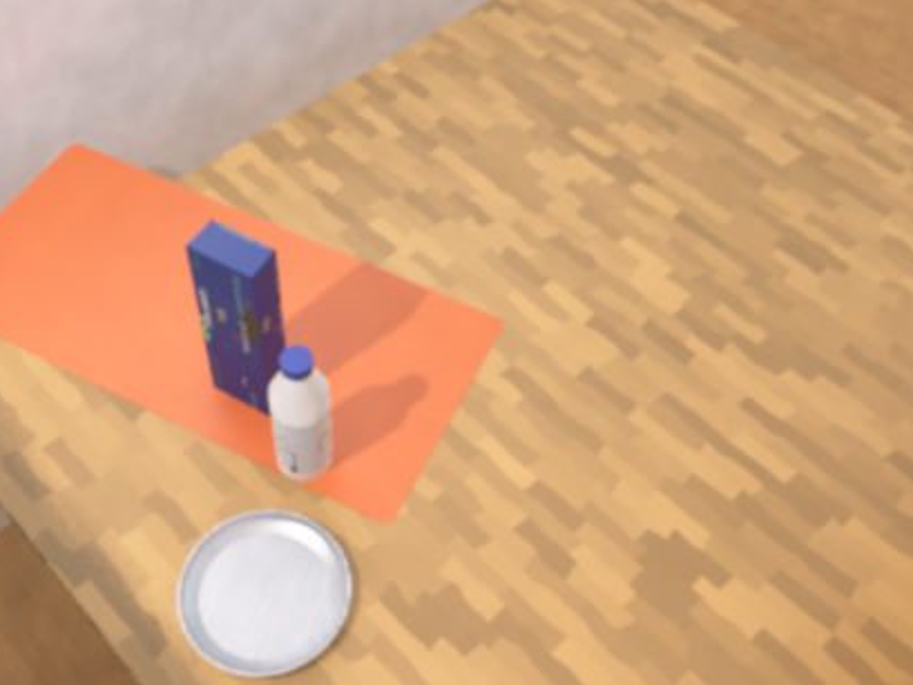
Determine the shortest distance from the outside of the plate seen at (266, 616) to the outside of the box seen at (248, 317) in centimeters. 11.2
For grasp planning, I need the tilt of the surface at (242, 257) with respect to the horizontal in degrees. 1
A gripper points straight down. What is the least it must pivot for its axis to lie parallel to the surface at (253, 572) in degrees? 90
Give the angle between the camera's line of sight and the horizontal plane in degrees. 54
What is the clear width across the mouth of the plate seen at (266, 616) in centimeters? 15.3
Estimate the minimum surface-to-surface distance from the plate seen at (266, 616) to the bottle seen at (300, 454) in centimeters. 4.2
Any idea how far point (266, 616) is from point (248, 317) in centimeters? 27.2
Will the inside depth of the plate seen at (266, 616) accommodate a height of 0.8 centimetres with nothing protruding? yes
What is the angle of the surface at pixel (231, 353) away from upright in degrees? 0
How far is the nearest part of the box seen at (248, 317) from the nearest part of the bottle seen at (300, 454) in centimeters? 3.1
